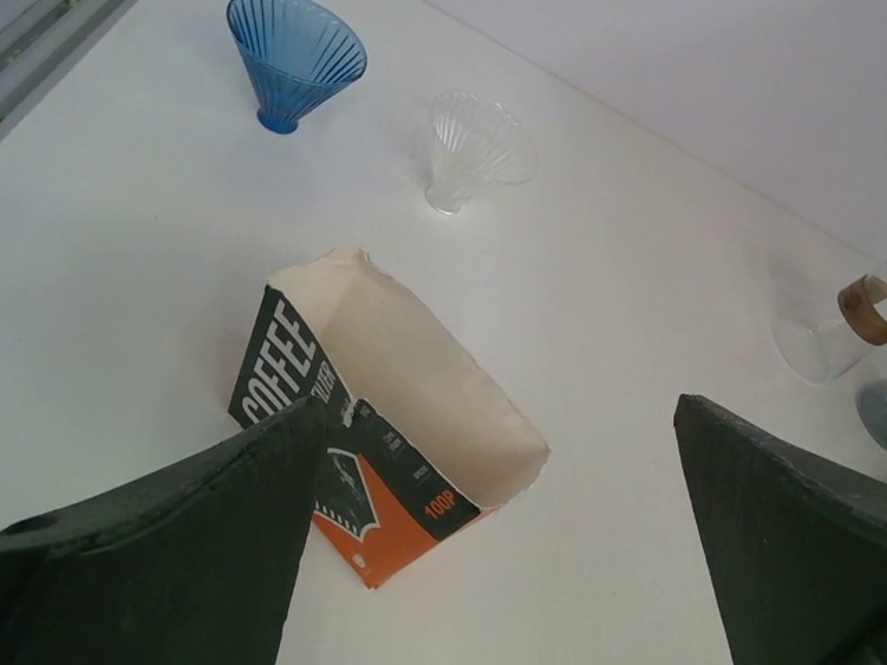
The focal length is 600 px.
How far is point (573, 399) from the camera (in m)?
0.474
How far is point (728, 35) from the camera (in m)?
0.658
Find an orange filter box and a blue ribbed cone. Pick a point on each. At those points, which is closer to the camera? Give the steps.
Orange filter box: pixel (384, 498), depth ≈ 27.5 cm
Blue ribbed cone: pixel (302, 51), depth ≈ 43.7 cm
Depths: 27.5 < 43.7
Closer to the camera: orange filter box
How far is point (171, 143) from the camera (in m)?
0.411
